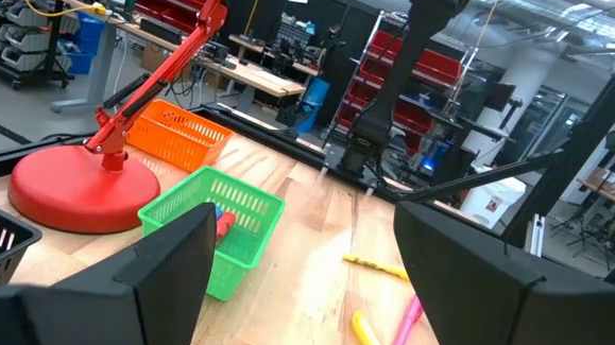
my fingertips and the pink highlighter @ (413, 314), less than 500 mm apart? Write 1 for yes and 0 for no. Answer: 1
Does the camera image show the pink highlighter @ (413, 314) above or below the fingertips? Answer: below
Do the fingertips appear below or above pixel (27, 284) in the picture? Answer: above
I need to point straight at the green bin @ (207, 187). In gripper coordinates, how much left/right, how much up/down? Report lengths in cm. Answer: 10.0 cm to the left, 12.6 cm down
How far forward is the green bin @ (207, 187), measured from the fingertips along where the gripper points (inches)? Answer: 11.9 in
